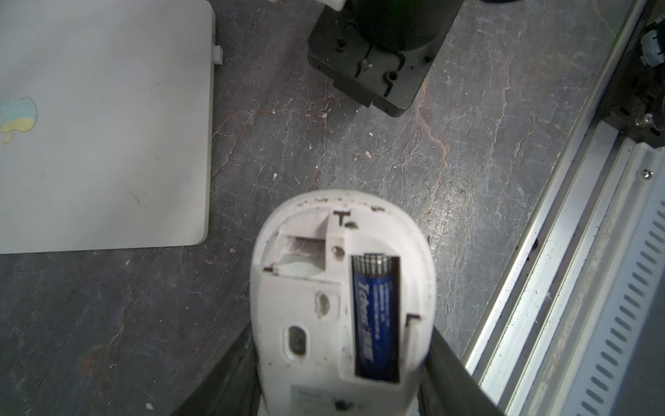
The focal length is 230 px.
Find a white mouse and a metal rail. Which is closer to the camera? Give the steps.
White mouse: at (324, 288), depth: about 6.8 cm
Metal rail: at (576, 252), depth: about 21.7 cm
Comparison: 6.8 < 21.7
Closer: white mouse
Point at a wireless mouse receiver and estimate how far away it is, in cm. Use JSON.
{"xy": [217, 54], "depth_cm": 21.5}
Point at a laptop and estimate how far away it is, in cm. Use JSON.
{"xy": [100, 126], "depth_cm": 19.7}
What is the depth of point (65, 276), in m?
0.19
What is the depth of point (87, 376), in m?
0.18
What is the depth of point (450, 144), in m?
0.22
